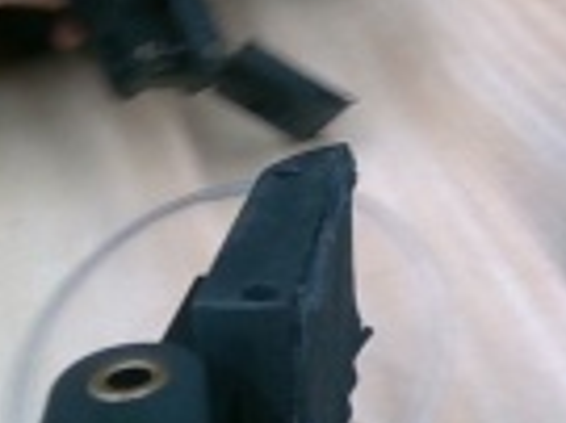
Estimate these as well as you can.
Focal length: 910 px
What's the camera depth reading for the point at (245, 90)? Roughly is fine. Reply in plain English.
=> It's roughly 28cm from the lens.
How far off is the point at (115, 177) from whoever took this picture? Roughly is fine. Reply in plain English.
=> It's about 31cm away.
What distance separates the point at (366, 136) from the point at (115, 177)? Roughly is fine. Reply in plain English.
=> They're about 8cm apart.
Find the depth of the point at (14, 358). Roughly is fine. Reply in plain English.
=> 28cm or so.
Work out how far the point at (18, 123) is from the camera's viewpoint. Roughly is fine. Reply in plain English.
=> The camera is 34cm from the point at (18, 123).
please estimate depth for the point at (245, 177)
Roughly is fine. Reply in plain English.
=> 30cm from the camera.
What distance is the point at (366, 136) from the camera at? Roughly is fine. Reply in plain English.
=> 30cm, roughly.
